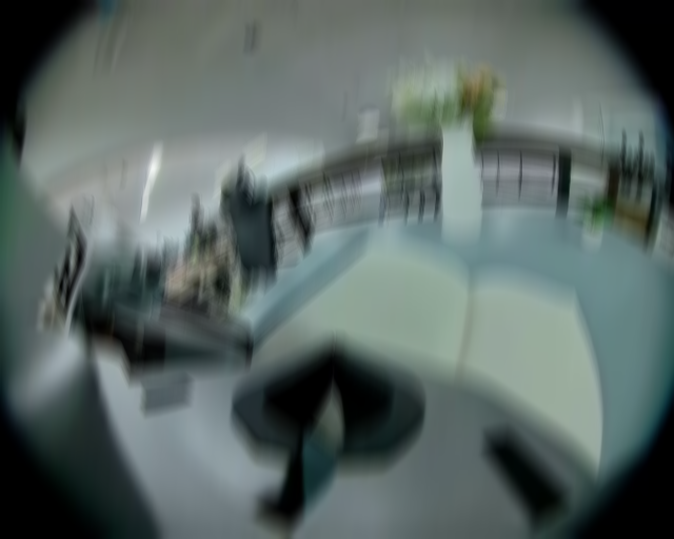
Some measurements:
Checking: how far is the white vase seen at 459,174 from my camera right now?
25 centimeters
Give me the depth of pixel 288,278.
34 centimeters
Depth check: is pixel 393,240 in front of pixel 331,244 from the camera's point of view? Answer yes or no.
Yes
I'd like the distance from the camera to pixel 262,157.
437 centimeters
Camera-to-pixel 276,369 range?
7 centimeters
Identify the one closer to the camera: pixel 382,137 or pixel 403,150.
Pixel 403,150
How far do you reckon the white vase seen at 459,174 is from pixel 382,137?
601 centimeters
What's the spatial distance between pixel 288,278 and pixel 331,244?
17 centimeters
